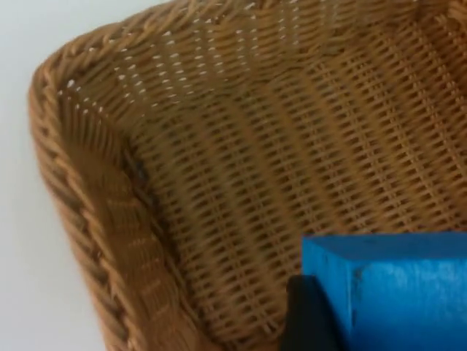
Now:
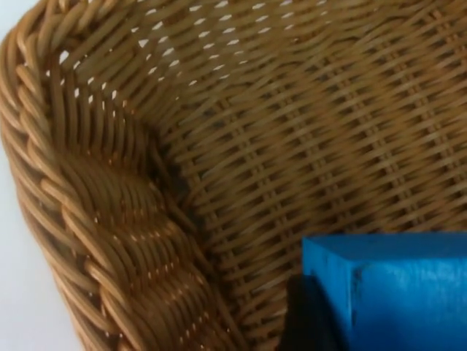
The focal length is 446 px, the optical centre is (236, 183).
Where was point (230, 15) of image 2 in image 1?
[180, 62]
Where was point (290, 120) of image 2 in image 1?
[220, 132]
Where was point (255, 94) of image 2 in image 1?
[198, 114]
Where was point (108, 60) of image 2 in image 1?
[98, 87]
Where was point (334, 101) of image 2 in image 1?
[252, 121]
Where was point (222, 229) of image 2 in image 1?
[171, 205]
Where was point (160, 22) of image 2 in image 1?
[134, 64]
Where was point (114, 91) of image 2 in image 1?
[101, 107]
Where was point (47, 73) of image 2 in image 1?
[60, 92]
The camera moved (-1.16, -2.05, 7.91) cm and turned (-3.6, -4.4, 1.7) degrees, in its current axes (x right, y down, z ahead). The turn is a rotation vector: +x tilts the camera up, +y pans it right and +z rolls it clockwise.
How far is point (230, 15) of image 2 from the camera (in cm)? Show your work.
In image 1: (180, 62)
Lens distortion: small
Corrected for the turn = (180, 62) rotated by (3.6, 4.4, -1.7) degrees = (210, 34)
Parallax in x = 210 - 230 = -20 px
Pixels from centre = 210 - 236 = -26 px
Depth = (focal length * move right - pixels from centre * move ahead) / parallax = (446 * (-1.16) - (-26) * 7.91) / (-20) = (-517.36 - (-205.66)) / (-20) = -311.7 / (-20) = 15.6 cm
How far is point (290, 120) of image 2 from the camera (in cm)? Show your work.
In image 1: (220, 132)
Lens distortion: small
Corrected for the turn = (220, 132) rotated by (3.6, 4.4, -1.7) degrees = (252, 103)
Parallax in x = 252 - 290 = -38 px
Pixels from centre = 252 - 236 = 16 px
Depth = (focal length * move right - pixels from centre * move ahead) / parallax = (446 * (-1.16) - 16 * 7.91) / (-38) = (-517.36 - 126.56) / (-38) = -643.92 / (-38) = 16.9 cm
